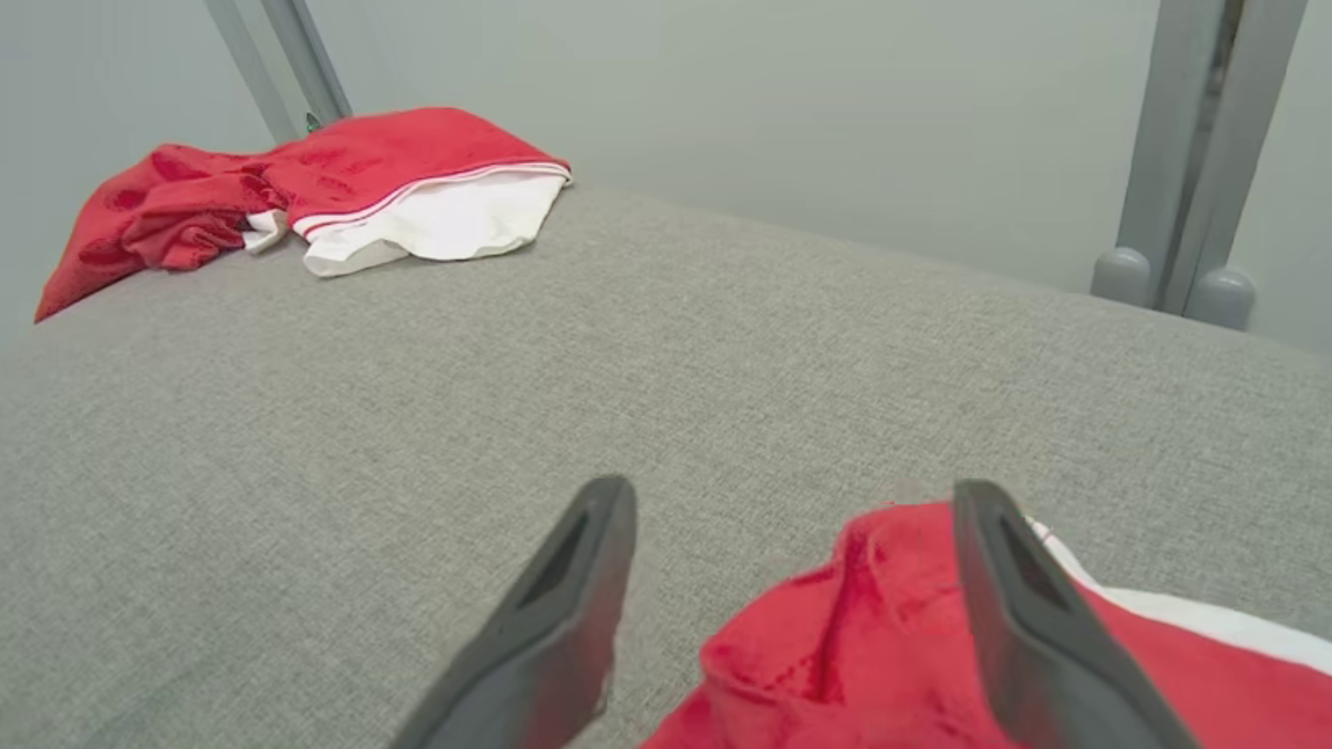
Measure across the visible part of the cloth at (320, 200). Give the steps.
Actual size ≈ 30.7 cm
Edge pixels: (71, 236), (565, 165)
Apparent size = √((565 − 71)² + (236 − 165)²) = 499 px
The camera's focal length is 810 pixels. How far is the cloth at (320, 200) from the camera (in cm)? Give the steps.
Distance = focal length × actual size / apparent size = 810 × 30.7 / 499 = 49.8 cm
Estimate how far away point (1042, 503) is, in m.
0.243
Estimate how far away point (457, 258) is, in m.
0.413
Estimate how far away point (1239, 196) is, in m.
0.536
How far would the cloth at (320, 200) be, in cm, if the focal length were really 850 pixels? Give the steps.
Distance = focal length × actual size / apparent size = 850 × 30.7 / 499 = 52.3 cm
